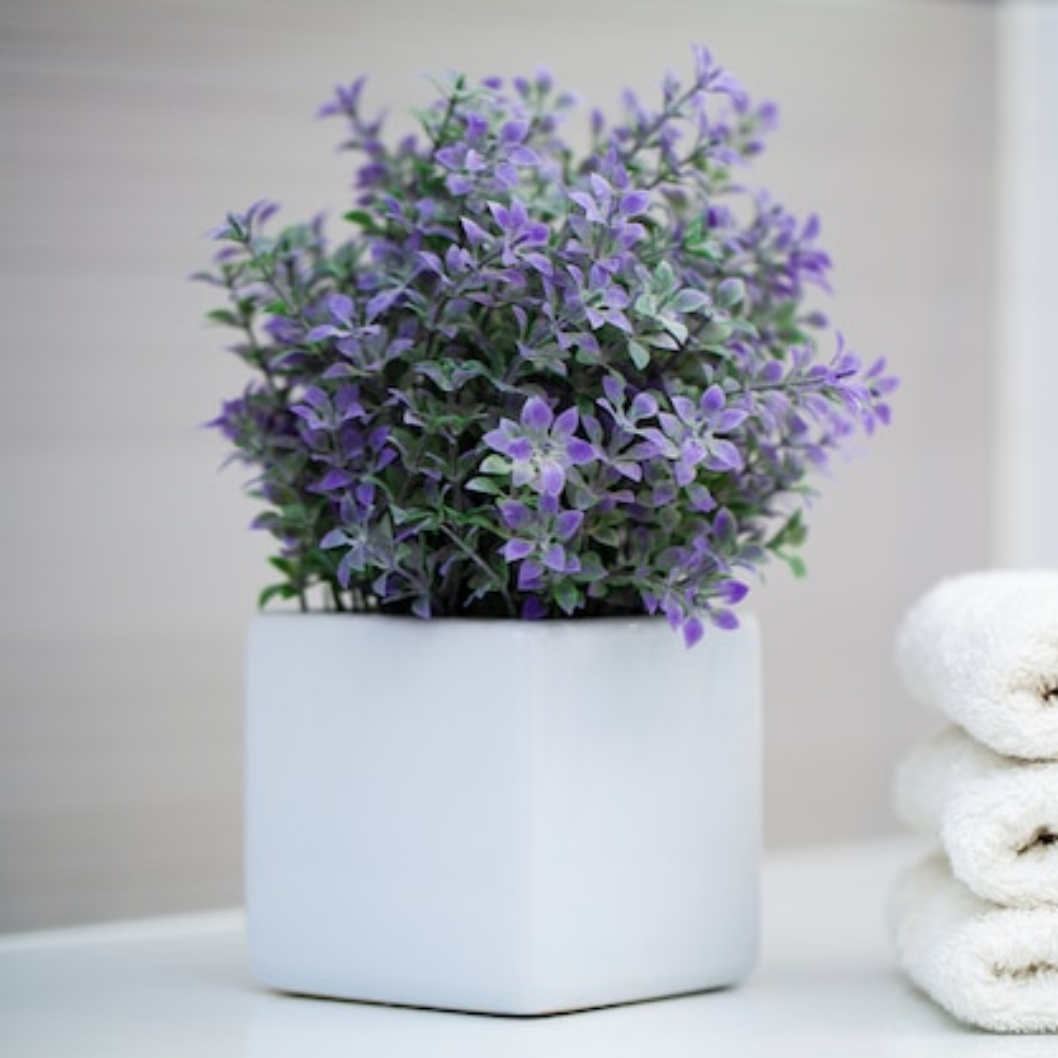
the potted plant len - 215mm
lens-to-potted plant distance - 674mm
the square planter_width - 90mm
